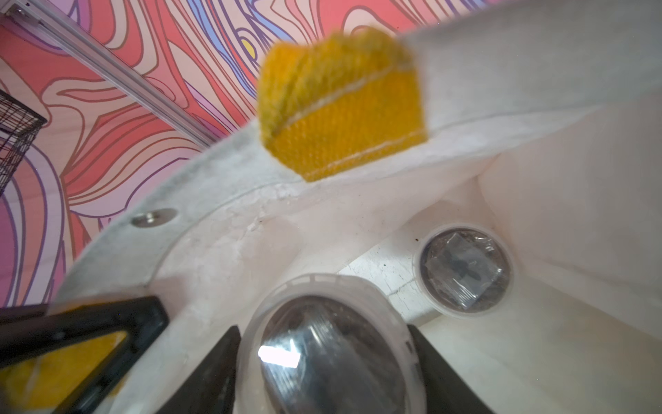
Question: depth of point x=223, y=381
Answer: 7.4 cm

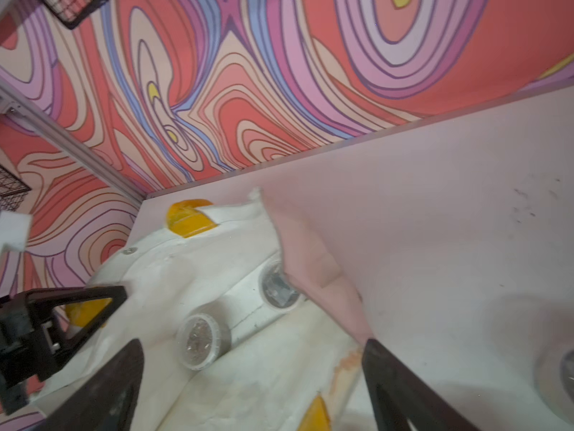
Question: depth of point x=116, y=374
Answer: 6.8 cm

